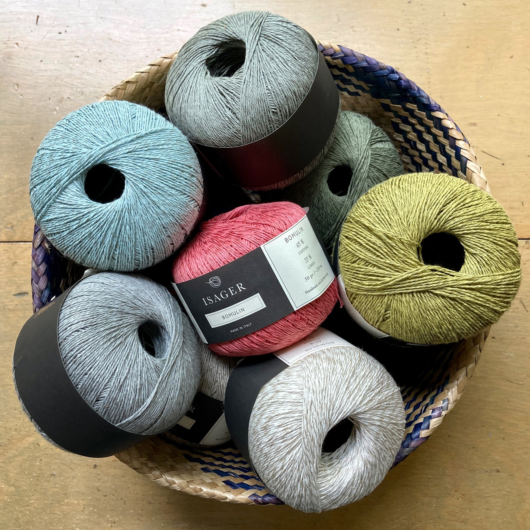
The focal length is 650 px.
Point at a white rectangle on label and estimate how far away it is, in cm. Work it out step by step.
Pixel: (299, 263)
Endpoints: (289, 228), (310, 301)
Apparent size = √((310 - 289)² + (301 - 228)²) = 76 px
Actual size ≈ 3.5 cm
Depth = focal length × actual size / apparent size = 650 × 3.5 / 76 = 29.9 cm
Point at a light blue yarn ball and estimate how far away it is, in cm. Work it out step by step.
Pixel: (142, 193)
Endpoints: (37, 150), (193, 224)
Apparent size = √((193 - 37)² + (224 - 150)²) = 173 px
Actual size ≈ 7.4 cm
Depth = focal length × actual size / apparent size = 650 × 7.4 / 173 = 27.8 cm
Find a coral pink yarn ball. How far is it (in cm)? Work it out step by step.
Pixel: (239, 243)
Endpoints: (220, 215), (292, 343)
Apparent size = √((292 - 220)² + (343 - 215)²) = 147 px
Actual size ≈ 6.8 cm
Depth = focal length × actual size / apparent size = 650 × 6.8 / 147 = 30.1 cm
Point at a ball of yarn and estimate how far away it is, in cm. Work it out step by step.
Pixel: (129, 352)
Endpoints: (88, 277), (170, 425)
Apparent size = √((170 - 88)² + (425 - 277)²) = 169 px
Actual size ≈ 7.4 cm
Depth = focal length × actual size / apparent size = 650 × 7.4 / 169 = 28.5 cm
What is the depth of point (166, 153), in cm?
28.2
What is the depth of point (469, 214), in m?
0.277
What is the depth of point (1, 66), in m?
0.385
